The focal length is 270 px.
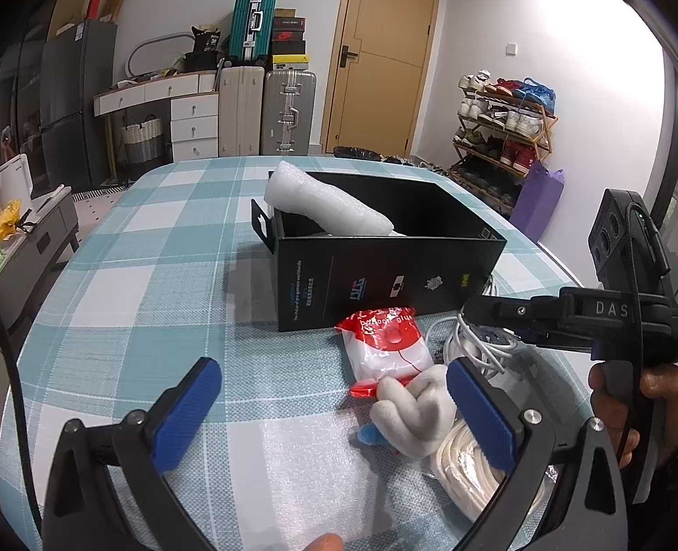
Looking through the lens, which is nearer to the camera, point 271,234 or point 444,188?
point 271,234

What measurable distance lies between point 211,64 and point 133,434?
2.032m

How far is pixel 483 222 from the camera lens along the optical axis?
0.208 m

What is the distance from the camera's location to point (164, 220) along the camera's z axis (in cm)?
27.3

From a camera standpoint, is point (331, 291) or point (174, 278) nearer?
point (331, 291)

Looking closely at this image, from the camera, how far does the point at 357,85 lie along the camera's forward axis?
1935mm

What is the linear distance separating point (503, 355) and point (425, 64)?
276.0cm

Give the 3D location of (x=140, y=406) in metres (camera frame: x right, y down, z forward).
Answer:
(-0.116, 0.076, 0.112)

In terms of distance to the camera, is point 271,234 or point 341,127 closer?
point 271,234

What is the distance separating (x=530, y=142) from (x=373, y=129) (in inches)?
61.22

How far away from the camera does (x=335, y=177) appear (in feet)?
0.778

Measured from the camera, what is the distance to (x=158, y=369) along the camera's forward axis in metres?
0.135

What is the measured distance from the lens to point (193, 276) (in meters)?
0.207

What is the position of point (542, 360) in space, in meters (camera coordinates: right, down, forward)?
(0.187, 0.077, 0.186)

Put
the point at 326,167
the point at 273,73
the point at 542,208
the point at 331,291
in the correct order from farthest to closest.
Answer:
the point at 273,73
the point at 542,208
the point at 326,167
the point at 331,291

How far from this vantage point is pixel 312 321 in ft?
0.589

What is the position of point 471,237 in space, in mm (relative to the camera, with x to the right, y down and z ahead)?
(120, -35, 222)

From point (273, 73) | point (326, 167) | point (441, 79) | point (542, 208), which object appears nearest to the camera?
point (326, 167)

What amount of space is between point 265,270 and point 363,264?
0.105m

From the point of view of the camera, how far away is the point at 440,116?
2.017m

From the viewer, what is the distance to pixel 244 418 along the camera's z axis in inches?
4.95

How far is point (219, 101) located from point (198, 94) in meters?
0.163

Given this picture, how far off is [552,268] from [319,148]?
7.458 feet
